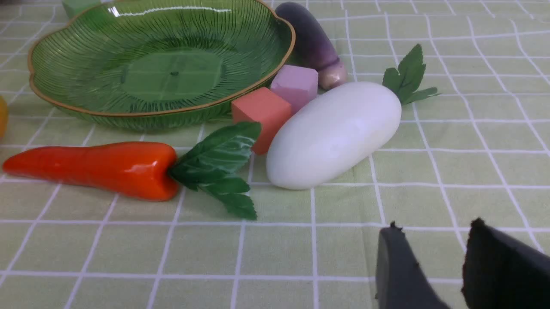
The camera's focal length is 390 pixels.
Measured from the camera, the radish located at (334, 134) is twenty-seven centimetres away.
The distance between the lens and the surface at (251, 225) is twenty-seven centimetres.
Seen from the camera, of the surface at (518, 153) and the surface at (220, 138) the further one is the surface at (518, 153).
Depth comparison of the surface at (56, 129) and the surface at (67, 153): the farther is the surface at (56, 129).
The surface at (380, 137) has a depth from the camera of twenty-nine centimetres.
The distance separating the surface at (67, 153) and the radish located at (334, 134) is roughly twenty centimetres.
The camera depth at the surface at (169, 51) is forty-five centimetres.
